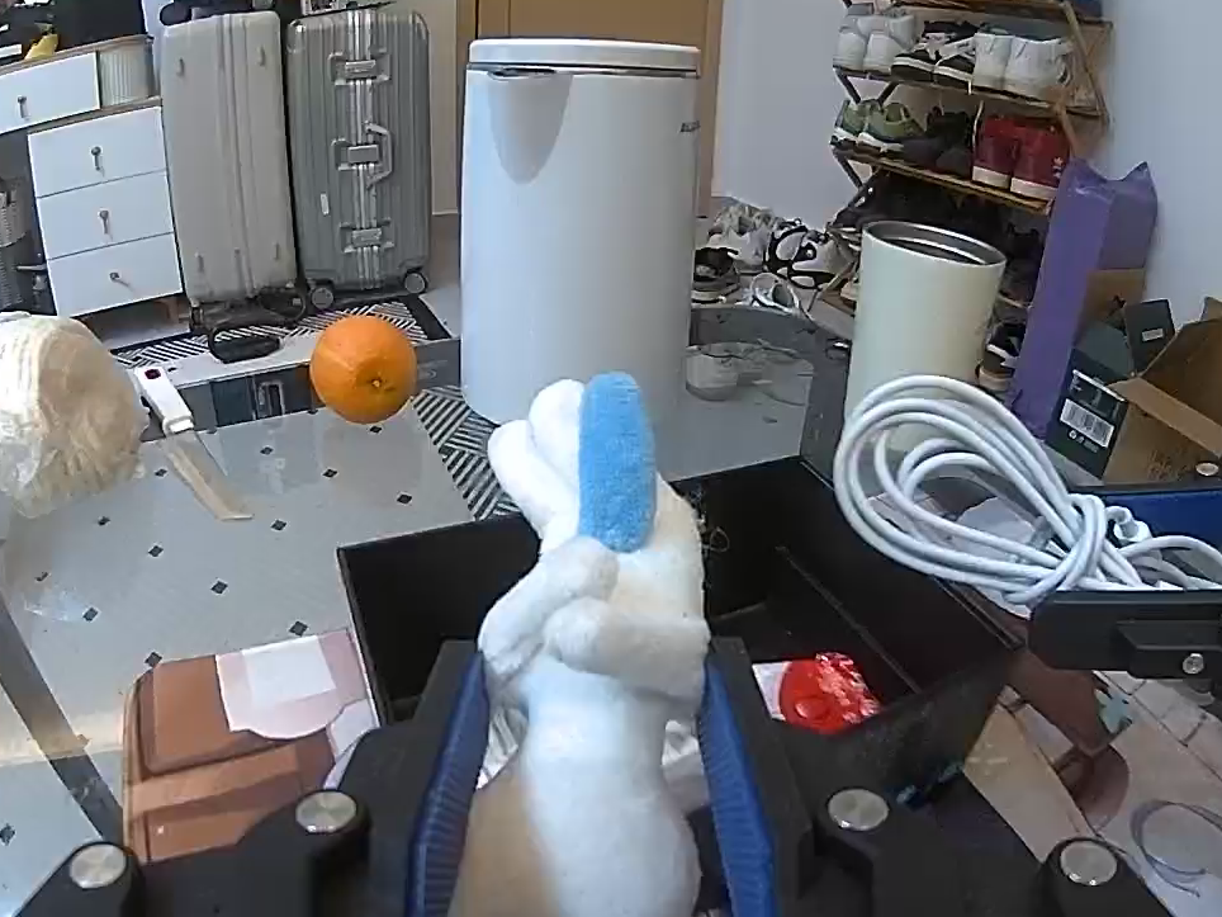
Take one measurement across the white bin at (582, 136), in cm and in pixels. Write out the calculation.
Actual span ~ 13.3 cm
Opposite edges: (461, 228), (694, 235)
Span in the image = sqrt((694 - 461)**2 + (235 - 228)**2) = 233 px
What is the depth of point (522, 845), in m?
0.098
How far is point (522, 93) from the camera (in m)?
0.359
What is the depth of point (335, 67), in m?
1.575
